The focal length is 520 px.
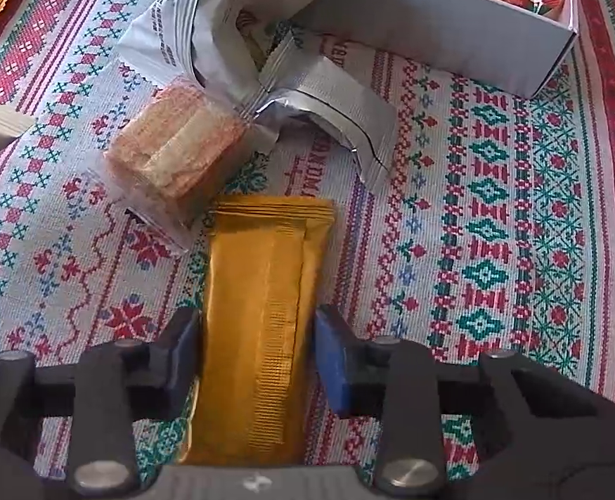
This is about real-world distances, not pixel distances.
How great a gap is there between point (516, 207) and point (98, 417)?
172 millimetres

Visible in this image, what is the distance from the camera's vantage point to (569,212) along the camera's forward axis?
19.3cm

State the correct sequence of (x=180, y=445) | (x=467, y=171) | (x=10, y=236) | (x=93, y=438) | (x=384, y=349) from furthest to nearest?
(x=467, y=171), (x=10, y=236), (x=180, y=445), (x=384, y=349), (x=93, y=438)

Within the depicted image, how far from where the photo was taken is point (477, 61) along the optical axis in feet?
0.66

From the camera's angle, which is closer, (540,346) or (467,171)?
(540,346)

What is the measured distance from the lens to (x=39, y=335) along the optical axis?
0.16 m

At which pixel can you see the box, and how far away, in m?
(400, 4), 0.186 m

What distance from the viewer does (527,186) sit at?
19.6 centimetres

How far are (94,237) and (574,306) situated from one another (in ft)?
0.59

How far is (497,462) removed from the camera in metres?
0.06

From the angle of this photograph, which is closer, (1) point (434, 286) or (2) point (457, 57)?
(1) point (434, 286)

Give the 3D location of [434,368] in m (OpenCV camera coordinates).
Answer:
(0.023, 0.021, 0.090)

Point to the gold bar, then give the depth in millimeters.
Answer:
(260,321), 138 millimeters

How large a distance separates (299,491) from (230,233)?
0.327 feet

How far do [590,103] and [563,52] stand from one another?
0.154 feet

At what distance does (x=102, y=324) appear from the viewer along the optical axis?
166mm

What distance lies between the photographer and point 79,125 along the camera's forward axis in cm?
19.2

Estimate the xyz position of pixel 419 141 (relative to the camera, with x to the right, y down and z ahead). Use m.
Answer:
(0.045, -0.042, 0.200)

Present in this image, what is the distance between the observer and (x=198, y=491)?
0.06 m
